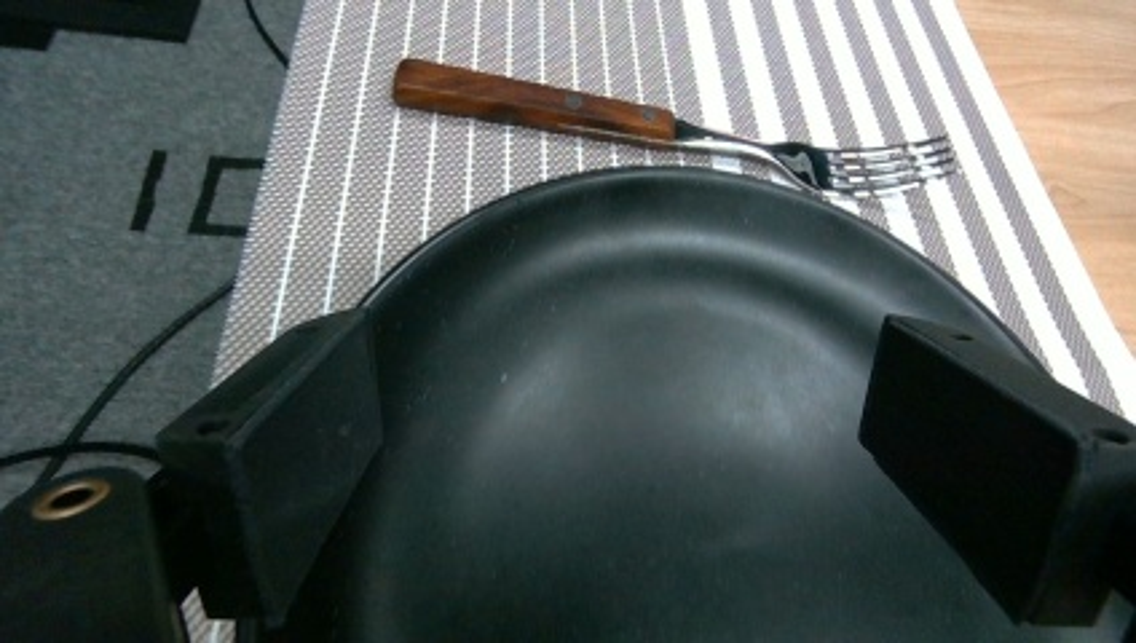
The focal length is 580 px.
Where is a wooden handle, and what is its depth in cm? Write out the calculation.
Pixel: (435, 87)
Opposite edges: (394, 80), (674, 127)
Apparent span = sqrt((674 - 394)^2 + (127 - 80)^2) = 284 px
Real span ≈ 9.9 cm
Depth = focal length * real span / apparent span = 580 * 9.9 / 284 = 20.2 cm
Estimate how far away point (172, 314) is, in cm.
78.2
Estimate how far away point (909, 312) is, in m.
0.179
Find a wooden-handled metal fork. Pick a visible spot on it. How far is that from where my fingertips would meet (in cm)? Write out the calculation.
Where the fingertips would meet: pixel (620, 355), depth ≈ 11.2 cm
Wooden-handled metal fork: pixel (858, 172), depth ≈ 22.6 cm
Forward = object depth - fingertip depth = 22.6 - 11.2 = 11.4 cm
Right of the fingertips ≈ 10.4 cm
Down from the fingertips ≈ -6.5 cm
Straight-line distance = sqrt(forward^2 + right^2 + down^2) = sqrt(11.4^2 + 10.4^2 + (-6.5)^2) = 16.7 cm
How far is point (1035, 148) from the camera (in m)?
0.253
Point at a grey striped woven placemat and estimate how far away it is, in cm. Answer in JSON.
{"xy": [842, 73], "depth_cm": 25.2}
